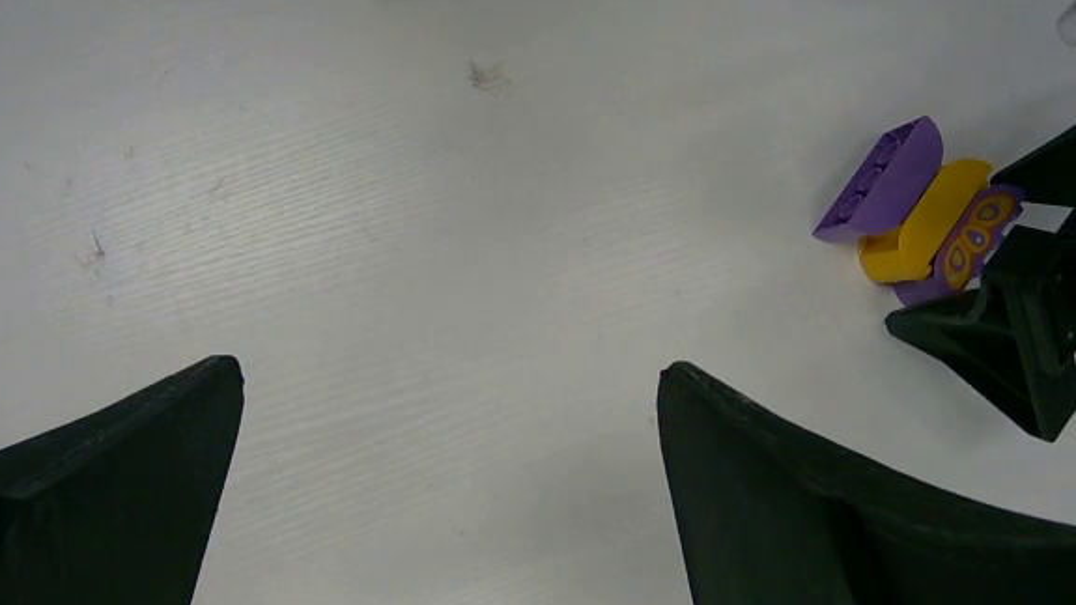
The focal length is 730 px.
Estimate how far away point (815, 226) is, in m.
0.352
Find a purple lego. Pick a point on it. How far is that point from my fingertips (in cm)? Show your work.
Where the fingertips would meet: pixel (444, 375), depth ≈ 14.9 cm
Purple lego: pixel (903, 163), depth ≈ 32.4 cm
Ahead = object depth - fingertip depth = 32.4 - 14.9 = 17.5 cm
Right of the fingertips ≈ 19.9 cm
Down from the fingertips ≈ -7.5 cm
Distance = √(ahead² + right² + down²) = √(17.5² + 19.9² + (-7.5)²) = 27.5 cm
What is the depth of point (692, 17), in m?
0.353
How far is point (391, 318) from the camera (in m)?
0.337
